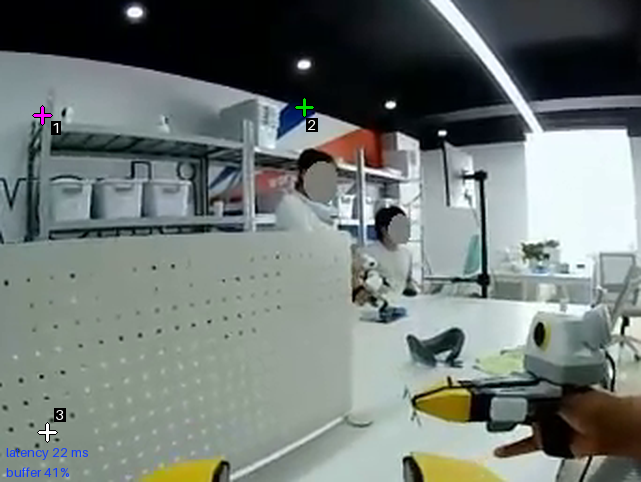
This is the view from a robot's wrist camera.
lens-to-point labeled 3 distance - 32 cm.
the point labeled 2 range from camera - 437 cm.
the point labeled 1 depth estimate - 218 cm.
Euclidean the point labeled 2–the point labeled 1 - 287 cm.
